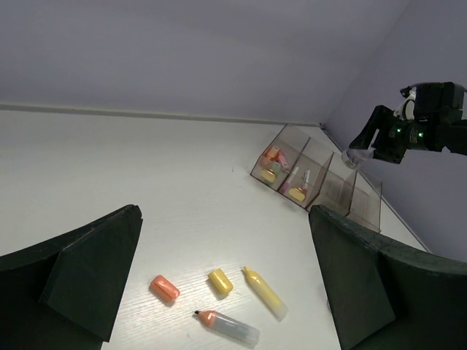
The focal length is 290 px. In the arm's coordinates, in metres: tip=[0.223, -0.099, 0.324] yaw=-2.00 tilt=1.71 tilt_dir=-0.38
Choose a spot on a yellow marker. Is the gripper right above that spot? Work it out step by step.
Yellow marker: pixel (255, 281)
Going straight down, the gripper lands: below the picture
Error right in the picture ~ 0.156 m
Error up in the picture ~ 0.140 m
Picture right, in the arm's axes = (cos(yaw), sin(yaw)) = (cos(-2.00), sin(-2.00)) = (-0.416, -0.909)
Picture up, in the arm's axes = (-sin(yaw), cos(yaw)) = (0.909, -0.416)
Move = error right * picture right + error up * picture up = 0.156 * (-0.416, -0.909) + 0.140 * (0.909, -0.416) = (0.062, -0.200) m
Goal = tip + move = (0.223, -0.099) + (0.062, -0.200) = (0.285, -0.299) m
Length of the move = sqrt(0.062**2 + (-0.200)**2) = 0.209 m
Lined up (within 0.02 m)? 0.209 >= 0.02, so no
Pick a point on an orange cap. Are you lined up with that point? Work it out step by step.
Orange cap: pixel (166, 291)
Going straight down, the gripper lands: below the picture
Error right in the picture ~ 0.010 m
Error up in the picture ~ 0.096 m
Picture right, in the arm's axes = (cos(yaw), sin(yaw)) = (cos(-2.00), sin(-2.00)) = (-0.416, -0.909)
Picture up, in the arm's axes = (-sin(yaw), cos(yaw)) = (0.909, -0.416)
Move = error right * picture right + error up * picture up = 0.010 * (-0.416, -0.909) + 0.096 * (0.909, -0.416) = (0.083, -0.049) m
Goal = tip + move = (0.223, -0.099) + (0.083, -0.049) = (0.306, -0.148) m
Length of the move = sqrt(0.083**2 + (-0.049)**2) = 0.096 m
Lined up (within 0.02 m)? 0.096 >= 0.02, so no
